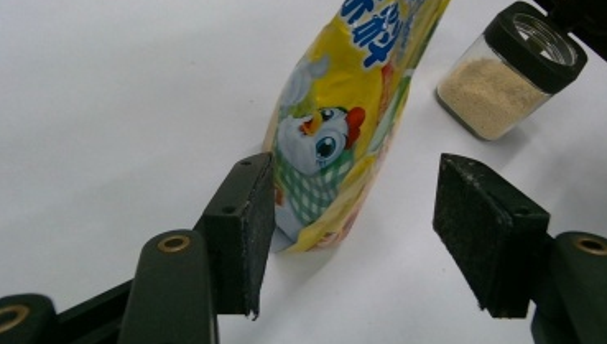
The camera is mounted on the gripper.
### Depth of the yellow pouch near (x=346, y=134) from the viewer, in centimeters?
Approximately 13.9 cm.

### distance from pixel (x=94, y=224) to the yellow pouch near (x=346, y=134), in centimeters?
Around 13.2 cm.

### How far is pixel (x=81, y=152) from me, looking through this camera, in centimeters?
Estimated at 19.6 cm.

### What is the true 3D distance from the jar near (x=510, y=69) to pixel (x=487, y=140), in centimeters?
My estimate is 7.2 cm.

